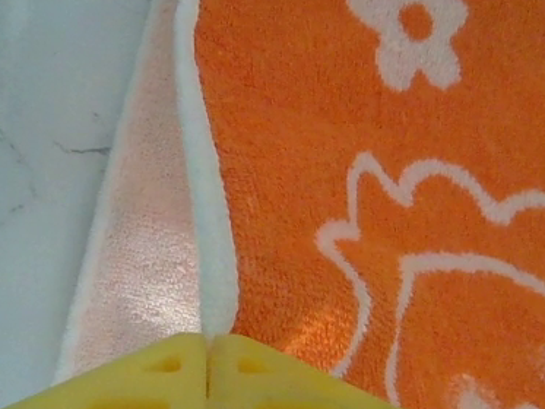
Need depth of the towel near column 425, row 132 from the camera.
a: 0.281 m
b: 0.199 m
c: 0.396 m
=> b
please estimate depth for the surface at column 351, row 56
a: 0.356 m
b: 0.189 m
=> b
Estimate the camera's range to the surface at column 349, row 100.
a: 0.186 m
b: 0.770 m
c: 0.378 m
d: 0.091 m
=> a
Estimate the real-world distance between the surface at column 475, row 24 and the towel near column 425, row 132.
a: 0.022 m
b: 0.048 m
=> b
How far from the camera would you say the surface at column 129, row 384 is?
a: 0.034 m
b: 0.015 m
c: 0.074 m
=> c
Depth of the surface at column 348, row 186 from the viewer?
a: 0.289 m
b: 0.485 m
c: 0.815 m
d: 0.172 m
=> d
